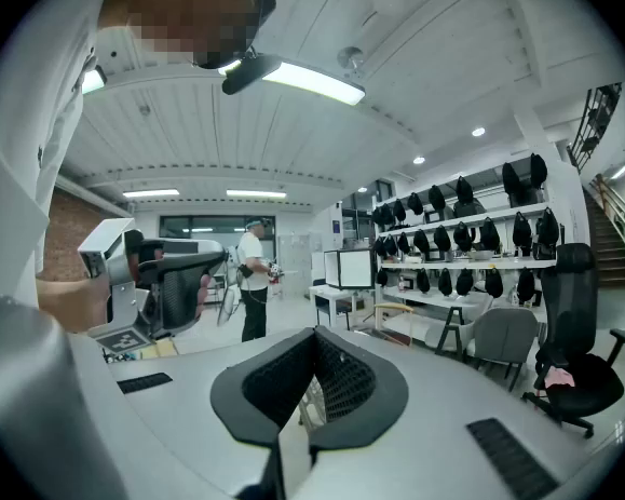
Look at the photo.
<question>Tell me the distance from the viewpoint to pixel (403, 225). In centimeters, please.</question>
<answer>193 centimeters</answer>
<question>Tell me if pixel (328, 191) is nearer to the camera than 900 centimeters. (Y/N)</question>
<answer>Y</answer>
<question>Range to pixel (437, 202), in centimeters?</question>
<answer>135 centimeters</answer>
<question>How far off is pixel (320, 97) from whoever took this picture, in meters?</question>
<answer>1.42 meters</answer>
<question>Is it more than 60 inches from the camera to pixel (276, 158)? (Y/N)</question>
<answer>Y</answer>
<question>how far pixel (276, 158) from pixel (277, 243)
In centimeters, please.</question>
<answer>260 centimeters</answer>
